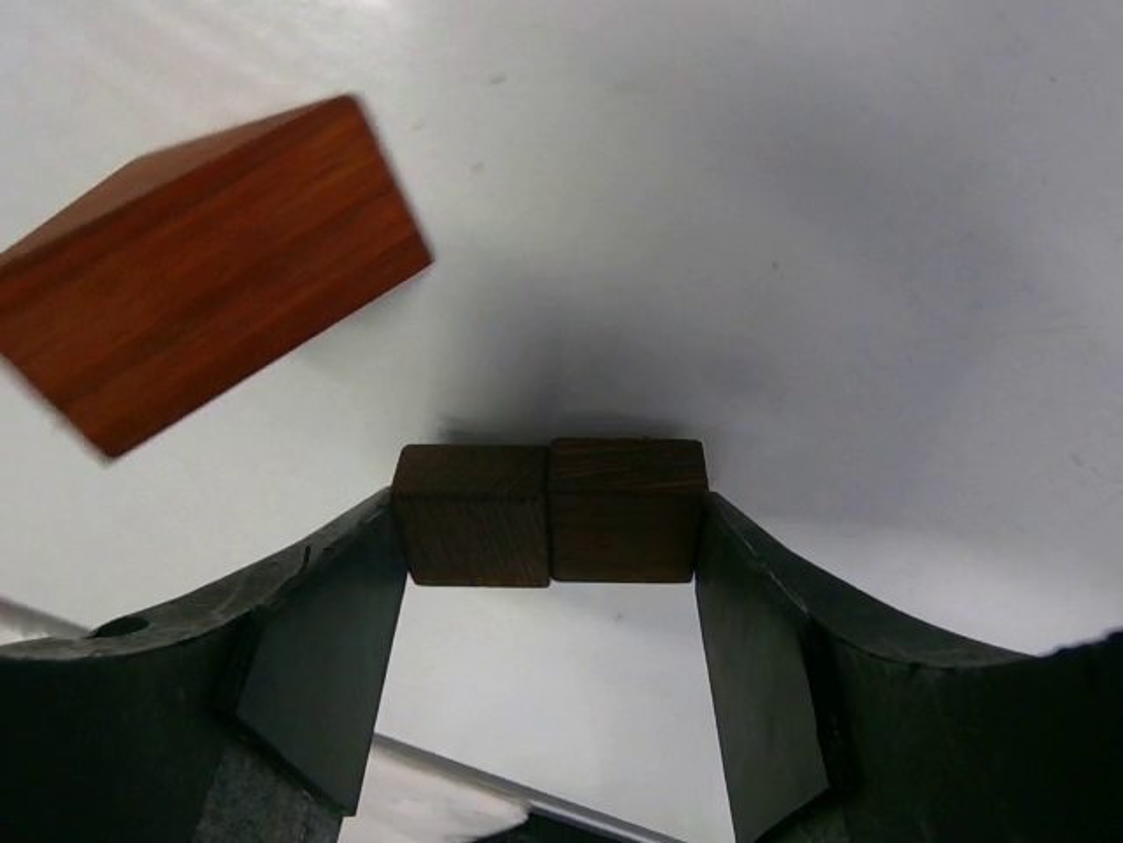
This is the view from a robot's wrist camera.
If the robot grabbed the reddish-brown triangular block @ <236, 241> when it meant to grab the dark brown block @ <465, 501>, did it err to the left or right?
left
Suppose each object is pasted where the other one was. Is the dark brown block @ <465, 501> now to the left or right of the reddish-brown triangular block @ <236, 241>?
left
